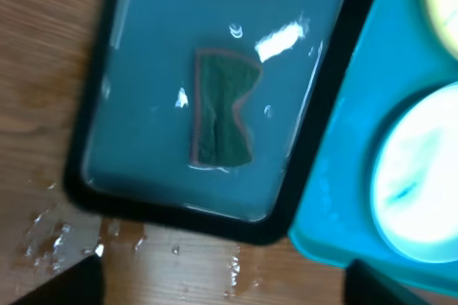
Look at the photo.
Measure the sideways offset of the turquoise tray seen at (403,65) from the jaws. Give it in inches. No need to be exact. right: 7
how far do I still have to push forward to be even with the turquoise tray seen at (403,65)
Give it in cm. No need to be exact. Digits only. 23
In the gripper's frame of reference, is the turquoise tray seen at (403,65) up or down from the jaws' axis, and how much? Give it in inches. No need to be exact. up: 1
